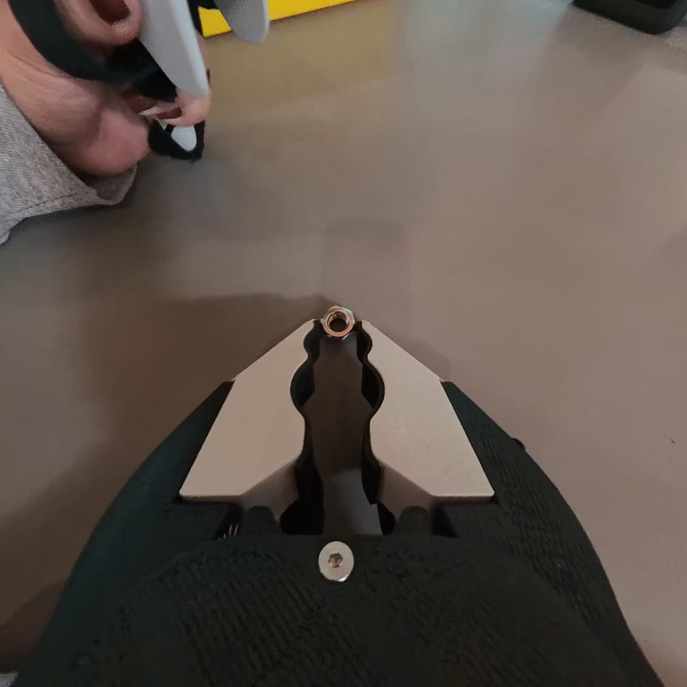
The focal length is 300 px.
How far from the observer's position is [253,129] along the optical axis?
8.06 inches

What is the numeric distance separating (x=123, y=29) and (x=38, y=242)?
14.6 centimetres

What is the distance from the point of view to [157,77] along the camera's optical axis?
0.118m

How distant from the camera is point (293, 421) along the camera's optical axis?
0.265ft

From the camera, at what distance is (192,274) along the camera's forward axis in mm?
170

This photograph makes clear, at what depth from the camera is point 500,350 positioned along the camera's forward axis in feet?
0.497

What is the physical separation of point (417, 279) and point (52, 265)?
209 mm

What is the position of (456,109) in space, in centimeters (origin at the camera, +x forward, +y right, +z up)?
(20.5, 7.4, 15.3)

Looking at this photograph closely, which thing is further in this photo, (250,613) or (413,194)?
(413,194)

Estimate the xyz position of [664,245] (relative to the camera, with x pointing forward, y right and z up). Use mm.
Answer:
(167, 173, 52)

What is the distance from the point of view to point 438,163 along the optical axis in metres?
0.191

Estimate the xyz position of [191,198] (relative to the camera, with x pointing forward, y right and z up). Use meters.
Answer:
(0.188, -0.094, 0.089)

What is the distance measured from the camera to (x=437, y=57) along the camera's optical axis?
22.1cm

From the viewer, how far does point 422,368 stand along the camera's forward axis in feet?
0.333

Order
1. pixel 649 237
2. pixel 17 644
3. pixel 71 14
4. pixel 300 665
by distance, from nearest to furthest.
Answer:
pixel 300 665 < pixel 71 14 < pixel 17 644 < pixel 649 237

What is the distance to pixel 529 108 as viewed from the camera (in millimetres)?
203

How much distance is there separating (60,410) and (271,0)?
0.997ft

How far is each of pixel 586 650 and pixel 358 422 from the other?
10.5 centimetres

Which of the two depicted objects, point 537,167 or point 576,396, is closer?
point 576,396

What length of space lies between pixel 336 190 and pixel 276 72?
0.378 ft

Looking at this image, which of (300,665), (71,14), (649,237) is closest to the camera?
(300,665)

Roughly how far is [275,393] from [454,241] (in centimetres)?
13.7

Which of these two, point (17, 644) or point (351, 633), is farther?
point (17, 644)
